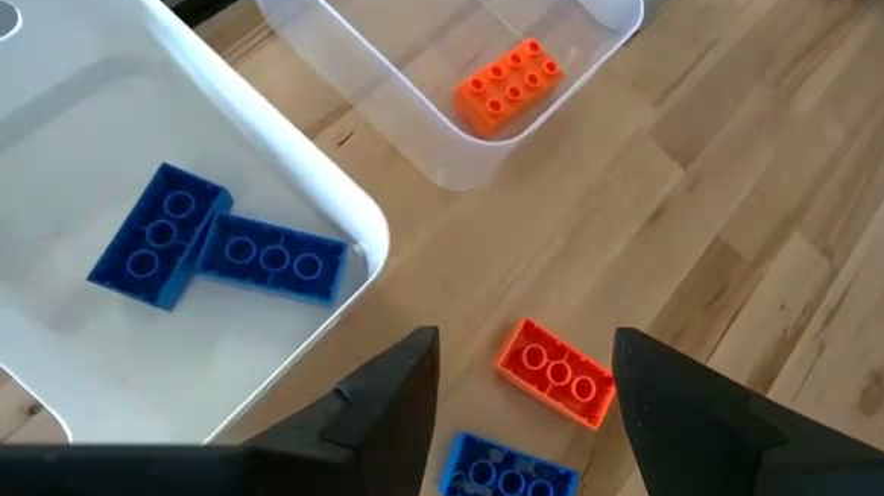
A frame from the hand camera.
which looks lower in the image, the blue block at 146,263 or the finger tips the finger tips
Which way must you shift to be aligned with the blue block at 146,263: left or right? left
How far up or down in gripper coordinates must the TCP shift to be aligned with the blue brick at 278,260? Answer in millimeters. 25 down
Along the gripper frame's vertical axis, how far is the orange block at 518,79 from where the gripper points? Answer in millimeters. 61 up
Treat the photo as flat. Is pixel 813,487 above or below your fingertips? below
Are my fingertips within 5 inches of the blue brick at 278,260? no
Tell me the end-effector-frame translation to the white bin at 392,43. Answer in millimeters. 72 to the left; 83 up; 241 forward
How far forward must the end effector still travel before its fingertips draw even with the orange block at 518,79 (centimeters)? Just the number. 22.4
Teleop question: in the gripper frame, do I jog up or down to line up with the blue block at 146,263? down
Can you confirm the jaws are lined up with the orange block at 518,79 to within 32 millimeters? no
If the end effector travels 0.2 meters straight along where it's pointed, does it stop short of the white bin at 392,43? yes
